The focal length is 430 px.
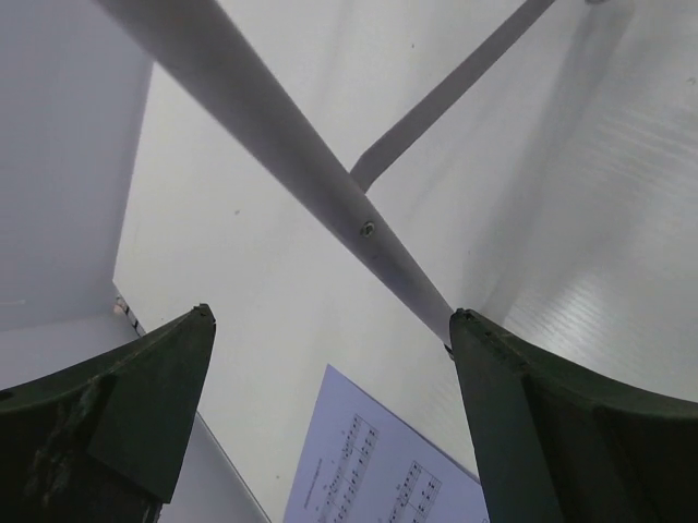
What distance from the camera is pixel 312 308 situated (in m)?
0.33

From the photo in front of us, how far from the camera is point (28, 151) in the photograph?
42.9cm

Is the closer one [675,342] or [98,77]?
[675,342]

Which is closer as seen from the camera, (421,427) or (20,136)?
(421,427)

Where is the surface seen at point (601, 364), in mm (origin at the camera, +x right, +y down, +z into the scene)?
(120, 47, 203)

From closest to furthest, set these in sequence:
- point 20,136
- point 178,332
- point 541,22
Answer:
point 178,332 < point 541,22 < point 20,136

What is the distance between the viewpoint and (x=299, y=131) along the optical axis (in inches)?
3.48

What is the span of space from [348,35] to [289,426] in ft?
1.00

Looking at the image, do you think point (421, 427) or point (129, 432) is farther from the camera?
point (421, 427)

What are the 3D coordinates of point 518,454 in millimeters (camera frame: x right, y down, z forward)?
(37, 41, 93)

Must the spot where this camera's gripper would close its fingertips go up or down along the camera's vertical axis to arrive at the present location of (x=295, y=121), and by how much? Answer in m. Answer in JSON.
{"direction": "up", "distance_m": 0.048}

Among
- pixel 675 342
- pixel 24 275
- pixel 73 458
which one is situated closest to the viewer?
pixel 73 458

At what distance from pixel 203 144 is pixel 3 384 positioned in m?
0.34

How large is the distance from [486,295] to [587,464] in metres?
0.18

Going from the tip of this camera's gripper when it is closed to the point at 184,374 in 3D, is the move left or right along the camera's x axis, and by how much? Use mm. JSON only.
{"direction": "left", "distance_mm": 42}

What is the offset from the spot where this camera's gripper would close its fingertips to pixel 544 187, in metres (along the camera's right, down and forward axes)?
(0.103, -0.058, 0.063)

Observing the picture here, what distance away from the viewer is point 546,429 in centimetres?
7.9

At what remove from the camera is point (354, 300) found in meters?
0.30

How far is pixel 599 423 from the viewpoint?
63mm

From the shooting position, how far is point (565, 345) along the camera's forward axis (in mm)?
213

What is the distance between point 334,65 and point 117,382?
26.3 cm

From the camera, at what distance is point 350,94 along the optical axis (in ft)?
0.94

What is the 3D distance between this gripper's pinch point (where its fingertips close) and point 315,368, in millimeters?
195

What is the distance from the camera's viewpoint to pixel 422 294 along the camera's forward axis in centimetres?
15.9

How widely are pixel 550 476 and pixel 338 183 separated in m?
0.07

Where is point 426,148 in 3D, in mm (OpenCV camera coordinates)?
(45, -70, 253)

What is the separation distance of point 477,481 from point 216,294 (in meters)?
0.28
